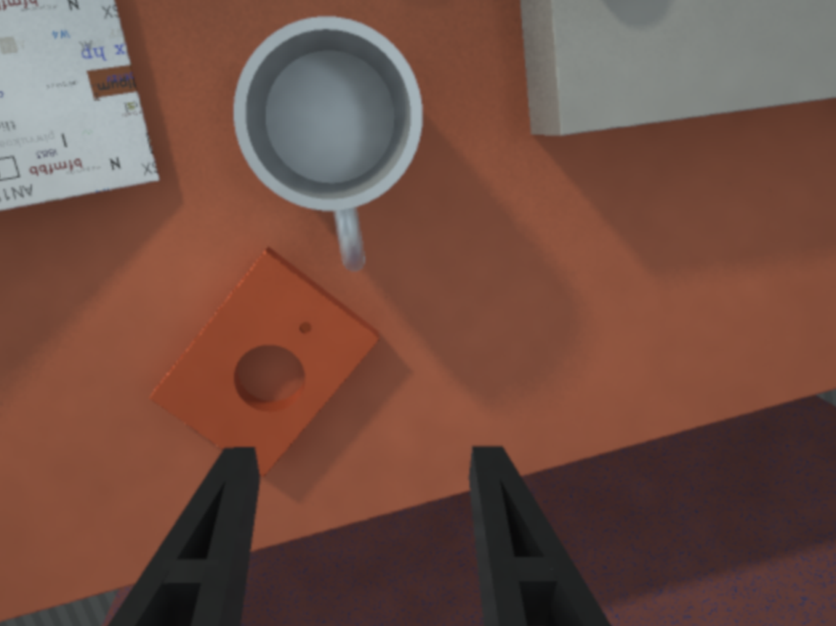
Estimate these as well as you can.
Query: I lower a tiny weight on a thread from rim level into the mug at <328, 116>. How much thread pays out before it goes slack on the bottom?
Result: About 6.4 centimeters
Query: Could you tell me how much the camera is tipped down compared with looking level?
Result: About 74 degrees
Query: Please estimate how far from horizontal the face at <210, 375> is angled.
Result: About 0 degrees
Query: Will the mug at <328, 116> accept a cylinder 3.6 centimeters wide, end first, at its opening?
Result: Yes
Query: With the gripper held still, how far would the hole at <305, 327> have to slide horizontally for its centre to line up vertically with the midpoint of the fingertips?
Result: About 4.8 centimeters
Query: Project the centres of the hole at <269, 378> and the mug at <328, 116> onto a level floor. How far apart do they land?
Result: About 13.1 centimeters
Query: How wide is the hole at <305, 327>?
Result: About 0.6 centimeters
